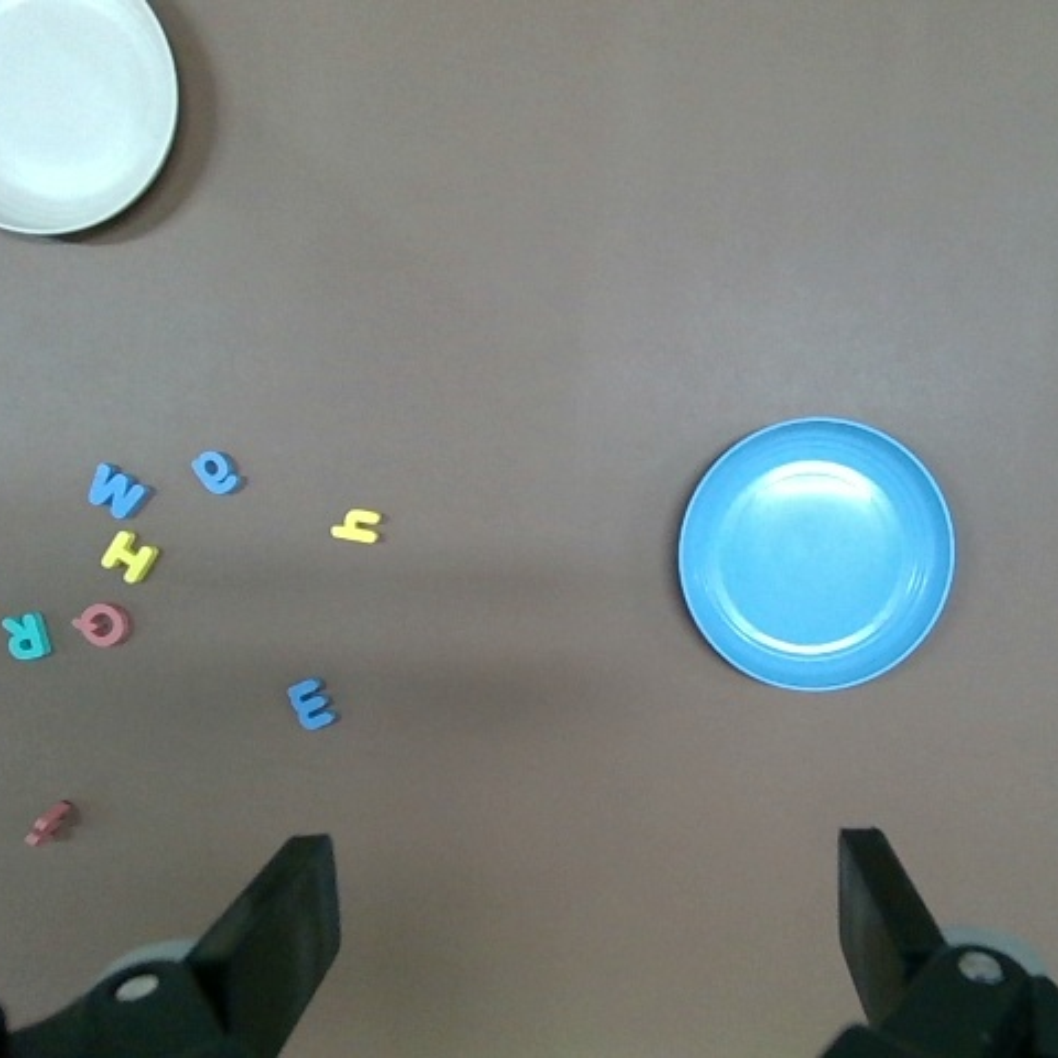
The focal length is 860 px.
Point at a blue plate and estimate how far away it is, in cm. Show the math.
Location: (814, 530)
Endpoints: (679, 555), (953, 555)
Apparent span = 953 - 679 = 274 px
Actual span ~ 19.6 cm
Distance from the camera = focal length * actual span / apparent span = 860 * 19.6 / 274 = 61.5 cm
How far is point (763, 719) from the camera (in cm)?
64.4
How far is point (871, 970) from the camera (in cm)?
12.9
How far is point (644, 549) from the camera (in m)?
0.633
